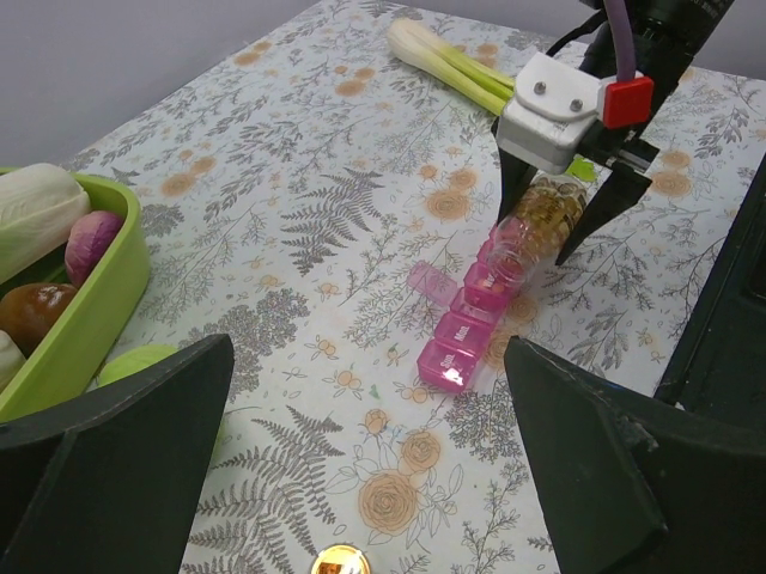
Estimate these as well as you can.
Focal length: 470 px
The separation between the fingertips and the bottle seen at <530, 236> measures 23.8 centimeters.
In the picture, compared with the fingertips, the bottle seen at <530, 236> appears higher.
